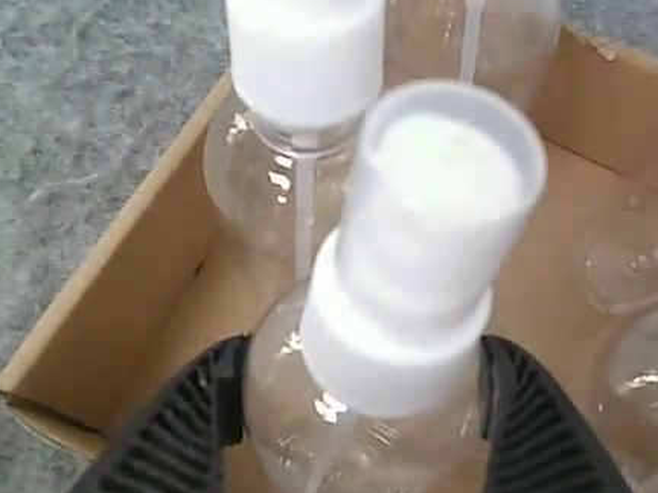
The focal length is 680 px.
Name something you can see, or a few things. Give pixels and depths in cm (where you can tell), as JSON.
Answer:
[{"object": "capped bottle", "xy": [416, 245]}, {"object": "box", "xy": [105, 320], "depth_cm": 17.7}]

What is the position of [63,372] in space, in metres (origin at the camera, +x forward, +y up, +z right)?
(0.169, -0.030, -0.062)

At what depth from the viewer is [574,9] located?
270mm

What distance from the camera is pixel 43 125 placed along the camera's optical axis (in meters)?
0.245

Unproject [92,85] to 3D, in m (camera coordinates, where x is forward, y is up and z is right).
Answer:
(0.252, 0.057, -0.083)

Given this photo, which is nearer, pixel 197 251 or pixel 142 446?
pixel 142 446

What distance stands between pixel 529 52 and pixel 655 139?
0.277ft

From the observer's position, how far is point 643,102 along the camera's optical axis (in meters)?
0.196

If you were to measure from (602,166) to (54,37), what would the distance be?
0.662 feet

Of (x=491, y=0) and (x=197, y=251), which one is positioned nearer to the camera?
(x=491, y=0)

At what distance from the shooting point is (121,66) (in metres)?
0.256

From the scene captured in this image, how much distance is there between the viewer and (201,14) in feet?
0.879

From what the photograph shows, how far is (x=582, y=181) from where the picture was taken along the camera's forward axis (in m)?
0.226

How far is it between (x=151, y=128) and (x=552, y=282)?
14.6 centimetres

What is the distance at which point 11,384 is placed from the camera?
0.153 metres

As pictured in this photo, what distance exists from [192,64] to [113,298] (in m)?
0.112

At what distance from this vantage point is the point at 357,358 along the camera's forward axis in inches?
4.31

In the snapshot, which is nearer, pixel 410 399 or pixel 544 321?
pixel 410 399
